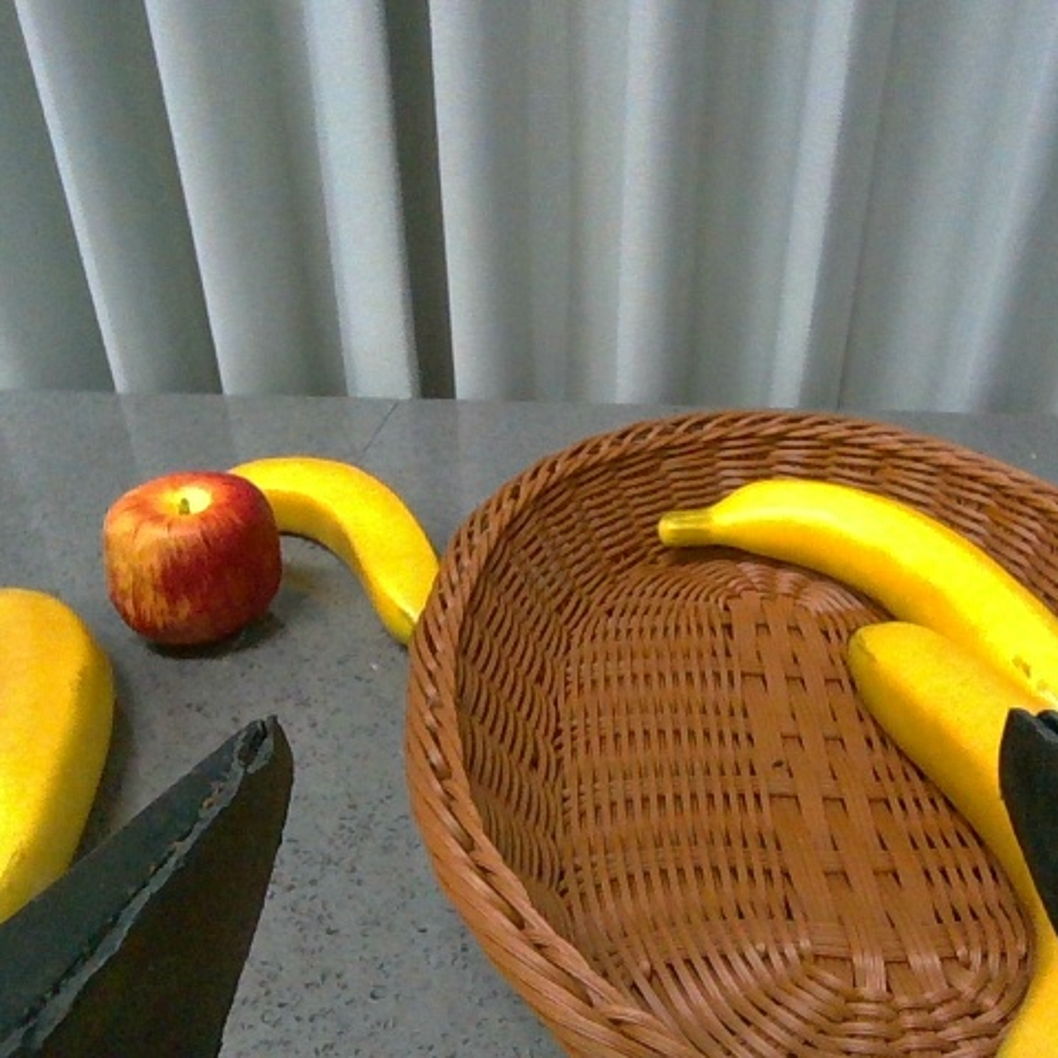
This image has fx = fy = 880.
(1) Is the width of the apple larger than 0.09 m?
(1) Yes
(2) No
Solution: 2
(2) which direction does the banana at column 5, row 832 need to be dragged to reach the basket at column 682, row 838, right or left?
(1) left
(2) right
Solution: 2
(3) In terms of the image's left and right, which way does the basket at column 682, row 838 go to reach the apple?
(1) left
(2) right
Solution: 1
